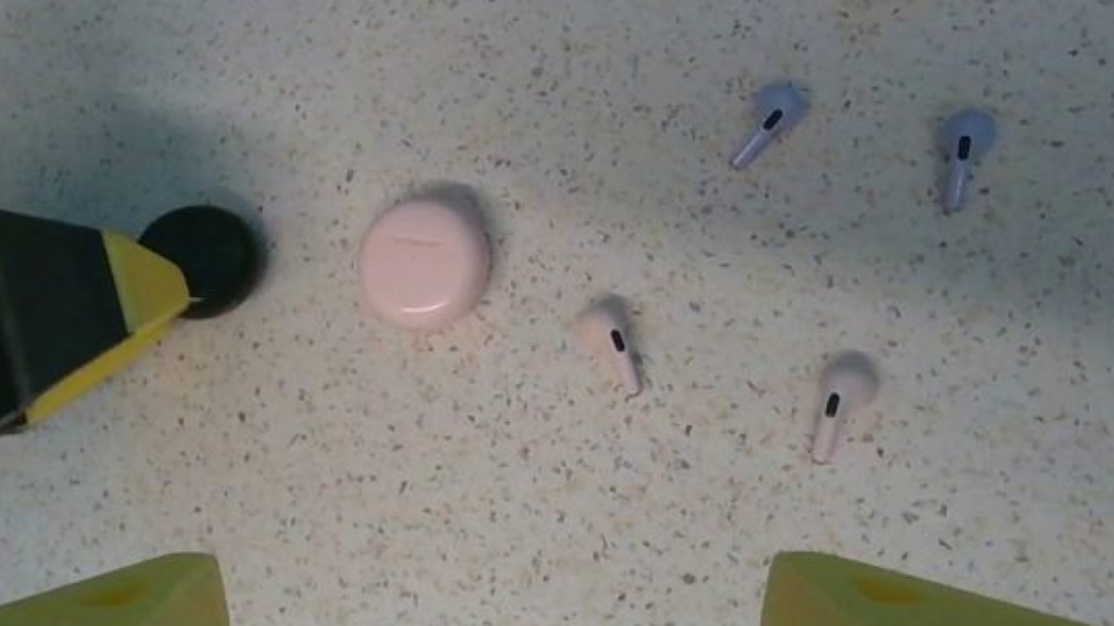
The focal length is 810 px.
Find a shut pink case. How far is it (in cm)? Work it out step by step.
Position in the image: (424, 261)
Endpoints: (424, 191), (424, 329)
Size in pixels = 329 - 191 = 138 px
Actual size: about 5.1 cm
Depth = focal length * actual size / size in pixels = 810 * 5.1 / 138 = 29.9 cm
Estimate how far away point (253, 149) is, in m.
0.344
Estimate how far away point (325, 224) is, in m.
0.327
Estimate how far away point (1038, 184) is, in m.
0.259
